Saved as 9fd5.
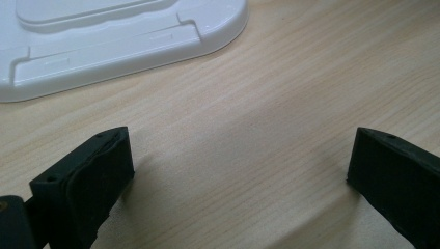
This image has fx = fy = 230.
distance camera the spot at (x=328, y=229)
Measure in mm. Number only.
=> 90
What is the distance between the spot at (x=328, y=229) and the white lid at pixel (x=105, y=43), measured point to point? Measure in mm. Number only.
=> 141
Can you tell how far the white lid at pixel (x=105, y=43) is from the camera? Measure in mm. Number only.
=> 122
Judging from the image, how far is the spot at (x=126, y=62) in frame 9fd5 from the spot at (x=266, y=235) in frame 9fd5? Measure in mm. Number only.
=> 106
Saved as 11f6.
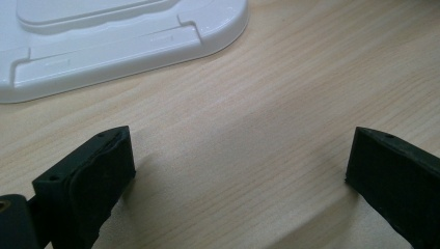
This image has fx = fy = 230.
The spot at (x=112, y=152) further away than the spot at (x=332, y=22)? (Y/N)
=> N
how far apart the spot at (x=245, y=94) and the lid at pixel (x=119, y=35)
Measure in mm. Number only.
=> 77
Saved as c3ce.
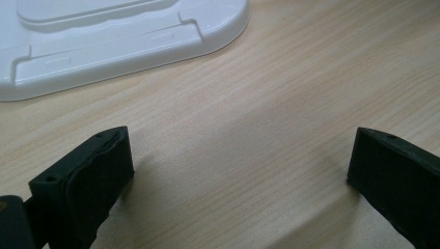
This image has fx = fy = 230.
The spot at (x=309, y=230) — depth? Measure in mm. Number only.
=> 90
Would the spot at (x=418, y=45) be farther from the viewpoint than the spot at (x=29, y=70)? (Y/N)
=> Y
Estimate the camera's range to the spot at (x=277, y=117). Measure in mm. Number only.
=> 112
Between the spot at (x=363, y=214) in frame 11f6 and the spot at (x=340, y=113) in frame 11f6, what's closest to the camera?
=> spot at (x=363, y=214) in frame 11f6
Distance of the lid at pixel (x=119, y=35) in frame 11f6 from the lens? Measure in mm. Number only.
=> 125
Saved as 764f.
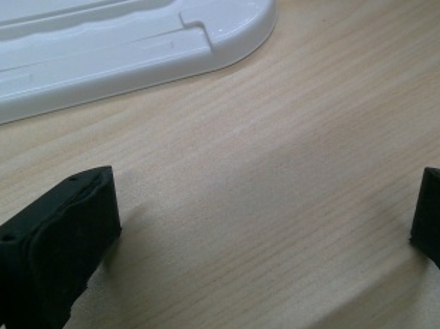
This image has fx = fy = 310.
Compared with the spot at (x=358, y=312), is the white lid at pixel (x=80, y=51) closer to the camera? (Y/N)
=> N
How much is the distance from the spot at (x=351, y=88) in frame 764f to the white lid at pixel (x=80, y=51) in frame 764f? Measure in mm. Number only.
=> 111
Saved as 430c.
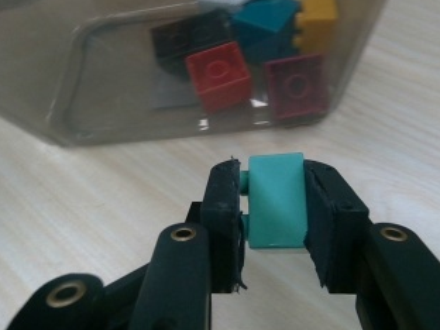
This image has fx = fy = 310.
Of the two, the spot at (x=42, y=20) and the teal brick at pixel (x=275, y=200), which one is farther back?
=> spot at (x=42, y=20)
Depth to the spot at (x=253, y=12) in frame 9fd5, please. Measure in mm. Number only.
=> 145
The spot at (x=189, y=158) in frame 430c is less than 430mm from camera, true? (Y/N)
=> Y
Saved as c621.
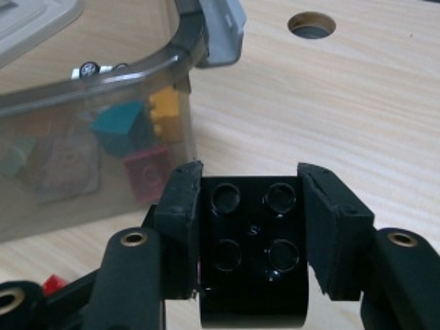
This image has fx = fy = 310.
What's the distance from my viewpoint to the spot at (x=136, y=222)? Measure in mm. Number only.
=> 223
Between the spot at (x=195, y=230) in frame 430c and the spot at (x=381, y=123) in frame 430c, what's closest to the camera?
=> spot at (x=195, y=230) in frame 430c
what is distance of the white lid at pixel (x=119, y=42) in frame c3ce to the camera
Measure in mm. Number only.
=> 121
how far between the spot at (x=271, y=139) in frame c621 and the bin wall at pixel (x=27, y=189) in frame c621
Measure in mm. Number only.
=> 171
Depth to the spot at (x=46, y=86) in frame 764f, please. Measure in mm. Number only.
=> 117
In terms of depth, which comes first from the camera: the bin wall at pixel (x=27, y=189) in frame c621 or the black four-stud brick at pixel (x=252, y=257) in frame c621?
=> black four-stud brick
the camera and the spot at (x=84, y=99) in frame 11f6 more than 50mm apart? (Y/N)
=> Y
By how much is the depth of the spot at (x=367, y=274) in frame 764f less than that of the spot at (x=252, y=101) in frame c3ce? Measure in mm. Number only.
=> 24
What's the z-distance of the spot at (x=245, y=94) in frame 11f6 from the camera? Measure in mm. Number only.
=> 119
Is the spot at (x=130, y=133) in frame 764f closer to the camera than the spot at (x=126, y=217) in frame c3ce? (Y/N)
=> N
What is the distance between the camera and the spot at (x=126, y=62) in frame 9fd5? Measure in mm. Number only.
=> 117
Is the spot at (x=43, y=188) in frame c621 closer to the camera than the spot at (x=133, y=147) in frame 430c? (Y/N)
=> Y
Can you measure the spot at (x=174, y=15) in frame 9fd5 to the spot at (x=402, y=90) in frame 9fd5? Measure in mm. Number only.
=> 131
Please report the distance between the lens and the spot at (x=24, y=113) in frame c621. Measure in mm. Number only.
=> 109
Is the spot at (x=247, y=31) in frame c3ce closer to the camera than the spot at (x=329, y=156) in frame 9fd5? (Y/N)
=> N
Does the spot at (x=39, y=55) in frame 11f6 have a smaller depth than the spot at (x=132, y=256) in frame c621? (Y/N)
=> N
